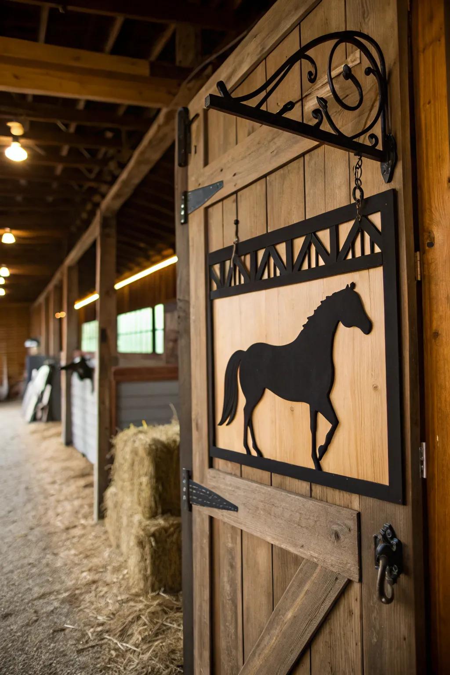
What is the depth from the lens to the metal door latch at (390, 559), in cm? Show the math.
Edge pixels: (385, 523), (390, 604)
True size across the view ~ 19.1 cm
Apparent size = sqrt((390 - 385)**2 + (604 - 523)**2) = 81 px
Focal length ~ 480 px
Distance = focal length * true size / apparent size = 480 * 19.1 / 81 = 113.2 cm
